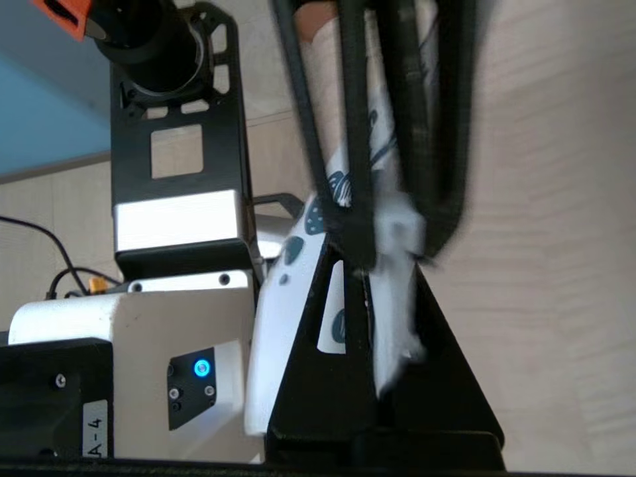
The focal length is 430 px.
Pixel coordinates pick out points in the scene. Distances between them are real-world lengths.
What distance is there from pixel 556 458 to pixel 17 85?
45.85 inches

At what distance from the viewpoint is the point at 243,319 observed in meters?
0.410

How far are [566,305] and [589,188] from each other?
0.266 feet

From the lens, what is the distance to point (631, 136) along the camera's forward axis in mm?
283

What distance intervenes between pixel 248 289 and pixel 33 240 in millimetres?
1246

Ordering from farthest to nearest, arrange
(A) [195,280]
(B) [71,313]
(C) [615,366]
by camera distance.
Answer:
(A) [195,280], (C) [615,366], (B) [71,313]

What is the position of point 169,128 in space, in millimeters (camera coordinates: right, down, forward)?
(-173, -127, 495)

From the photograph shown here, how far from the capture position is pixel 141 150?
1.610ft

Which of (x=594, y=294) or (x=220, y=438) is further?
(x=220, y=438)

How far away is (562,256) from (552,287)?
0.022 m

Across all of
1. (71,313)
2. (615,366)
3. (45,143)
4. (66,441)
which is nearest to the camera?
(66,441)

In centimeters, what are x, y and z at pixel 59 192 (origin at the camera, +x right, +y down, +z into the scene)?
(-83.0, -14.8, 137.2)

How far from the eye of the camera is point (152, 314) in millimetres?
242

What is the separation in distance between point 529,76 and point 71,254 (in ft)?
4.496

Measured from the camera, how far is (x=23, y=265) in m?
1.351

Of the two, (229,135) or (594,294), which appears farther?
(229,135)

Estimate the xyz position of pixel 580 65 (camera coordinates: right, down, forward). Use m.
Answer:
(0.185, -0.122, 0.296)

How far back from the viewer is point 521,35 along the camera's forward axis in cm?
30.8

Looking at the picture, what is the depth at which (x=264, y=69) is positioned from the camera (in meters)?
1.286

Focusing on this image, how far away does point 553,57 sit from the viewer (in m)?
0.301

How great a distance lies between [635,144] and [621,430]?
0.610 feet

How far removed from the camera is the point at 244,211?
457mm

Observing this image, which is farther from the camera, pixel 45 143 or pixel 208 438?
pixel 45 143
